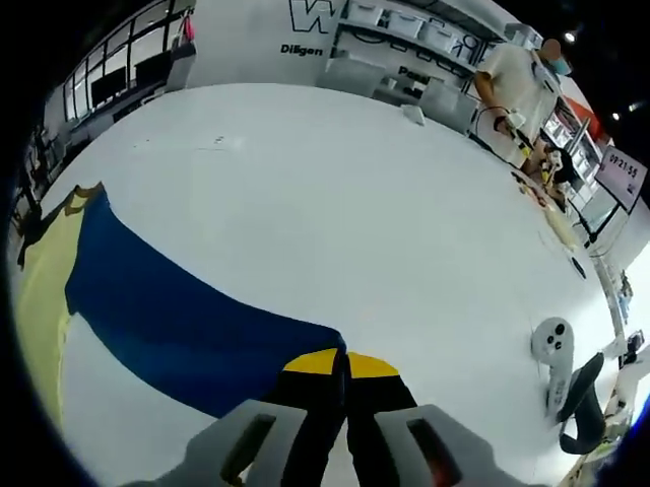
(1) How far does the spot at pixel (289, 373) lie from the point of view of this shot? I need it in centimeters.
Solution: roughly 8.1 cm
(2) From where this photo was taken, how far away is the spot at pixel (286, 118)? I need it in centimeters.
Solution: roughly 36.7 cm
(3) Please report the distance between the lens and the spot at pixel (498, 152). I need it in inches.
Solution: roughly 26.5 in
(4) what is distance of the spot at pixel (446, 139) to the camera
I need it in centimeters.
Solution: roughly 54.2 cm
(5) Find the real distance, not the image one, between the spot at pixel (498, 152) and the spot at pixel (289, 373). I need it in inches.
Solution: roughly 42.0 in
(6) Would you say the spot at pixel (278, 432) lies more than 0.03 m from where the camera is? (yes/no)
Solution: yes
